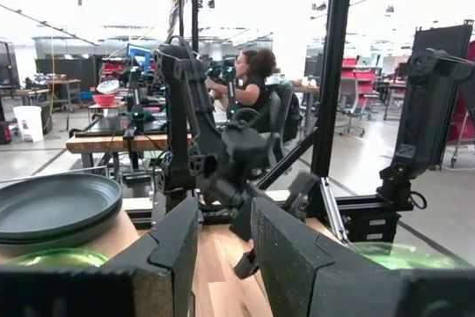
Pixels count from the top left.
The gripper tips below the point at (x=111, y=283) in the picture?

no

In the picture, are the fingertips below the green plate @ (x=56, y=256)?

no

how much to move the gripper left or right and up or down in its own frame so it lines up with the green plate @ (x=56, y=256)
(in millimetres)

left 183, down 164

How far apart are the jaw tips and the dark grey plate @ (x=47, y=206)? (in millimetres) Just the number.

412

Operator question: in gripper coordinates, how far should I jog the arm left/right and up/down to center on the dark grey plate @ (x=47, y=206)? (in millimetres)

left 250, down 158

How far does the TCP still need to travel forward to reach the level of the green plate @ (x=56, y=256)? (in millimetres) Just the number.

177

